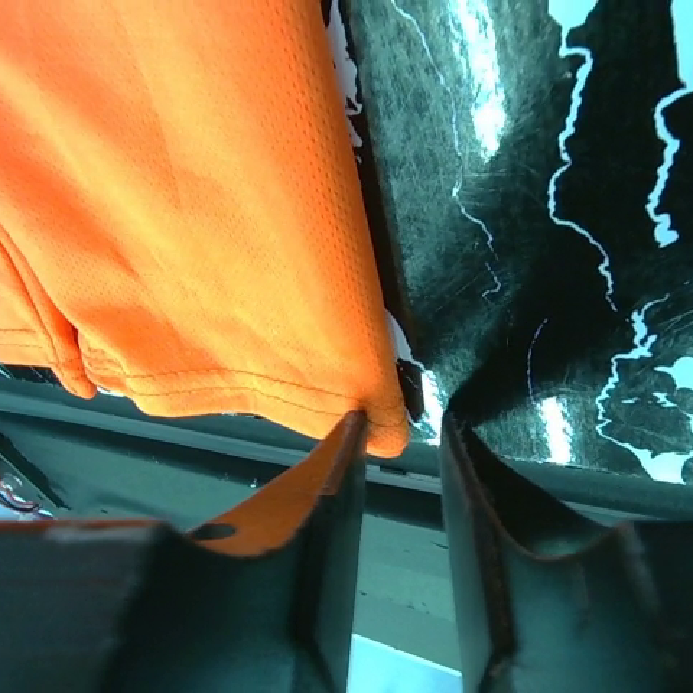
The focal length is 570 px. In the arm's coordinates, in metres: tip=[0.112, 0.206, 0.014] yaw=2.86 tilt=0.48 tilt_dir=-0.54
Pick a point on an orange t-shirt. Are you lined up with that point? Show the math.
Orange t-shirt: pixel (153, 227)
Spot straight below the gripper: (401, 426)
Offset right in the image: about -0.069 m
Offset up in the image: about 0.043 m
Image right, in the arm's axes = (cos(yaw), sin(yaw)) = (cos(2.86), sin(2.86)) = (-0.961, 0.278)
Image up, in the arm's axes = (-sin(yaw), cos(yaw)) = (-0.278, -0.961)
Move = offset right * image right + offset up * image up = -0.069 * (-0.961, 0.278) + 0.043 * (-0.278, -0.961) = (0.054, -0.061) m
Goal = tip + move = (0.112, 0.206) + (0.054, -0.061) = (0.166, 0.145) m
Distance to move = sqrt(0.054^2 + (-0.061)^2) = 0.081 m
Lined up (within 0.02 m)? 0.081 >= 0.02, so no
